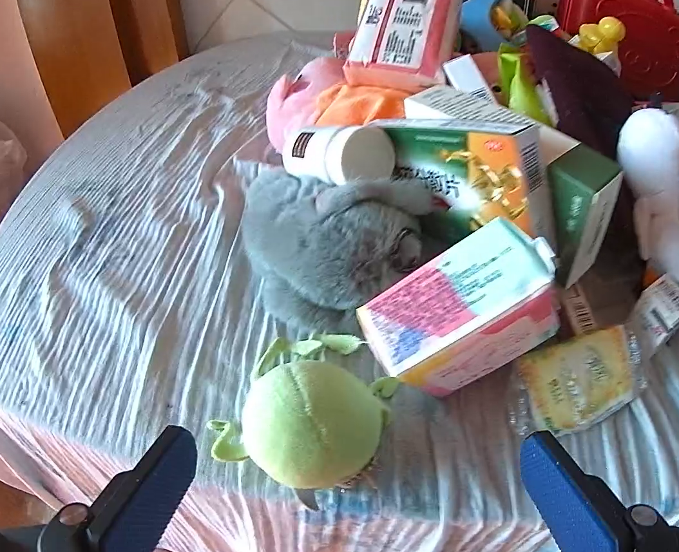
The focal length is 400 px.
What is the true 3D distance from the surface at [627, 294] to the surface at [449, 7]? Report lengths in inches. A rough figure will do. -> 11 in.
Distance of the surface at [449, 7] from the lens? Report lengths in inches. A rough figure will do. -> 11 in.
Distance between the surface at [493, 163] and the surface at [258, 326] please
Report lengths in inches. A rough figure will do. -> 7 in.
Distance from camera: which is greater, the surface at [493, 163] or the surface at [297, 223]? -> The surface at [297, 223].
